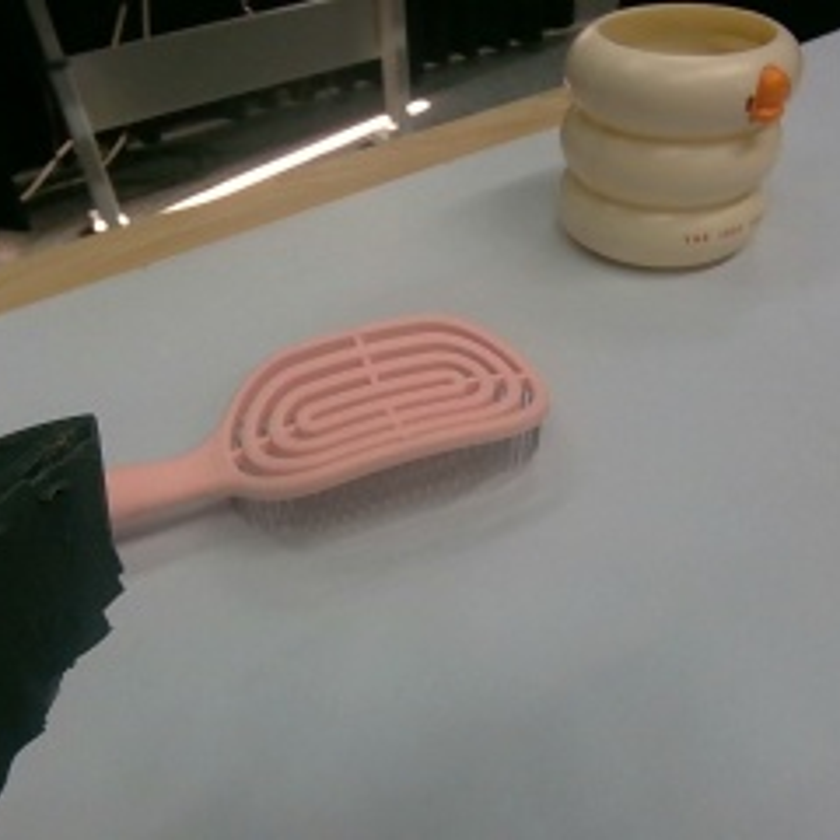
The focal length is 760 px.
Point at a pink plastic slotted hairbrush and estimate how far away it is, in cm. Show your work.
Location: (390, 411)
Edges: (301, 346), (344, 512)
Size in pixels = √((344 − 301)² + (512 − 346)²) = 171 px
Actual size ≈ 6.3 cm
Distance = focal length × actual size / size in pixels = 760 × 6.3 / 171 = 28.0 cm
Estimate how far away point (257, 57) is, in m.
1.664
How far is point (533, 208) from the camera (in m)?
0.423
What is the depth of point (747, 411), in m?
0.293
